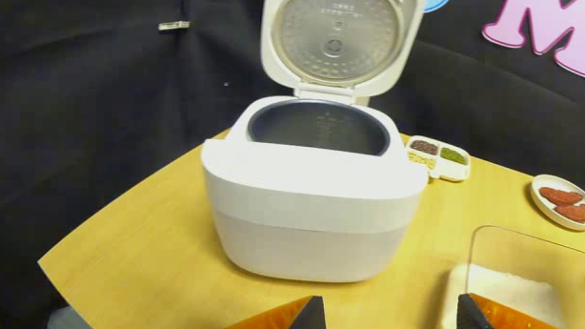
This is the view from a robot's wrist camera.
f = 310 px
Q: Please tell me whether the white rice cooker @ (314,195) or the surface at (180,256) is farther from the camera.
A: My answer is the surface at (180,256).
